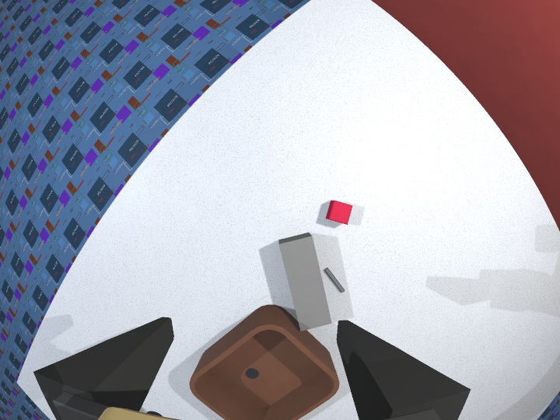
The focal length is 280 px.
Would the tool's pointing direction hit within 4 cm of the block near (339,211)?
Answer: No
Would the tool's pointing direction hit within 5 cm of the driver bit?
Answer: No
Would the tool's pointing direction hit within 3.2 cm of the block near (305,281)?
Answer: No
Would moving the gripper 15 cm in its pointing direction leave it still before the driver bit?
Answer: Yes
